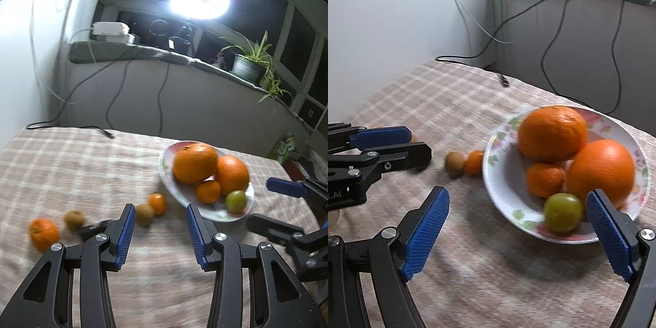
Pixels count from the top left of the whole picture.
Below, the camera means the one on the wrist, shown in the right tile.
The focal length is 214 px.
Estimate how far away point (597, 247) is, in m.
0.175
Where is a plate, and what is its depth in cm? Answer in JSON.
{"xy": [508, 181], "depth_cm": 21.3}
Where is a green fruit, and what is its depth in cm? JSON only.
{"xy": [563, 212], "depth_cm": 15.5}
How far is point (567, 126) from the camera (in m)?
0.193
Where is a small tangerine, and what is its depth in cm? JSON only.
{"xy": [545, 179], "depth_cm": 19.3}
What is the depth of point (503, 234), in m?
0.190
